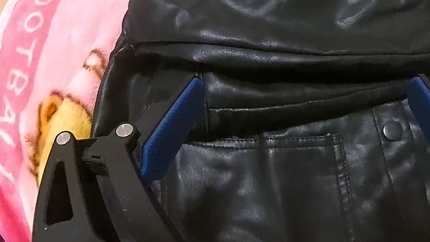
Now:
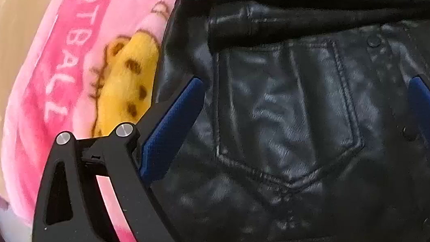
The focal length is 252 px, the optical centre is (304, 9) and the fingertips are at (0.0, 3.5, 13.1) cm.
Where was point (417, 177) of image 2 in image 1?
out of view
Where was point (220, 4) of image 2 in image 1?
[167, 69]
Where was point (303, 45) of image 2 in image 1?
[290, 141]
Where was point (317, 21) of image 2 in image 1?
[313, 106]
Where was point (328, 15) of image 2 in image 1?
[330, 95]
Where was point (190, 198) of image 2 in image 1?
out of view
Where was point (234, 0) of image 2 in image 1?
[186, 69]
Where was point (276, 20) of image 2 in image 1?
[249, 110]
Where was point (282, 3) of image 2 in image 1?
[259, 78]
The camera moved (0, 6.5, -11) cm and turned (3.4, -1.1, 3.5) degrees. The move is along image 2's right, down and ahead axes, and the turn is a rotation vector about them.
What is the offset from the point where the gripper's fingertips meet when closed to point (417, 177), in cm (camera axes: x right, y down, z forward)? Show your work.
In image 1: out of view, so can't triangulate
Depth ≈ 16.8 cm
Right of the camera ≈ 9.9 cm
Down from the camera ≈ 14.8 cm
Offset = (right, down, depth) − fingertips = (9.9, 14.8, 16.8) − (0.0, 3.5, 13.1) = (9.9, 11.3, 3.7) cm
If I closed now, would that point be between the fingertips? no
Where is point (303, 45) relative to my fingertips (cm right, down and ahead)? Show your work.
In image 1: (290, 141)
Lens distortion: too large to triangulate
Depth ≈ 26.3 cm
Right of the camera = (x − centre x) × depth ÷ focal length = (303 − 304) × 26.3 ÷ 252 = -0.1 cm
Down from the camera = (y − centre y) × depth ÷ focal length = (45 − 9) × 26.3 ÷ 252 = 3.8 cm
Offset = (right, down, depth) − fingertips = (-0.1, 3.8, 26.3) − (0.0, 3.5, 13.1) = (-0.1, 0.3, 13.2) cm
If I closed now, would that point be between the fingertips? no
